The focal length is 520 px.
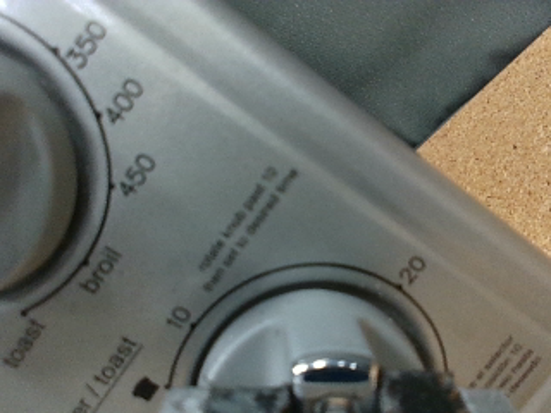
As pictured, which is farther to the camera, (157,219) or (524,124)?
(524,124)

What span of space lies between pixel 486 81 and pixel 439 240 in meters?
0.27

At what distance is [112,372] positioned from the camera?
0.253 feet

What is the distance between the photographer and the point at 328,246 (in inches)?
2.99

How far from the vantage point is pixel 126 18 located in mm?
67

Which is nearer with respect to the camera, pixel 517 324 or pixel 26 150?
pixel 26 150

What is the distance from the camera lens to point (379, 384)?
66mm

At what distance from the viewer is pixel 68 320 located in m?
0.07

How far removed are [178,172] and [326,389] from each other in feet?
0.11

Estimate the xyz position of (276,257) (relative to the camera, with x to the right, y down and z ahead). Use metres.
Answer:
(-0.001, 0.007, 0.075)

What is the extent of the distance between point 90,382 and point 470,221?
0.200 ft

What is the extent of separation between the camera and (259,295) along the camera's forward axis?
0.08 m

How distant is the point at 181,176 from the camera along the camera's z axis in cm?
7.1

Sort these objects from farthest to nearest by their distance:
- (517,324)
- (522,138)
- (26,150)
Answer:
(522,138), (517,324), (26,150)

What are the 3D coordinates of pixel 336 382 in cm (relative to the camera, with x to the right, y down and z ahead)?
(0.6, 2.2, 6.6)

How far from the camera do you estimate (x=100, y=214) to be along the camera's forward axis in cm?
7.1

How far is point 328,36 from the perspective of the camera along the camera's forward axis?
33.1 centimetres

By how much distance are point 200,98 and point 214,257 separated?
2.2 cm

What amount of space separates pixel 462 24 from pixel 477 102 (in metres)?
0.05

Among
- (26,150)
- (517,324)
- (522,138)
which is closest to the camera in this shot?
(26,150)

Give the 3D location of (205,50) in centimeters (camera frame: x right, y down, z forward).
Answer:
(-1.0, -2.0, 6.9)

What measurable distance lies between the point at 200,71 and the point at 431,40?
0.28 meters

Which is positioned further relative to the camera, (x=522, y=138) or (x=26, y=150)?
(x=522, y=138)
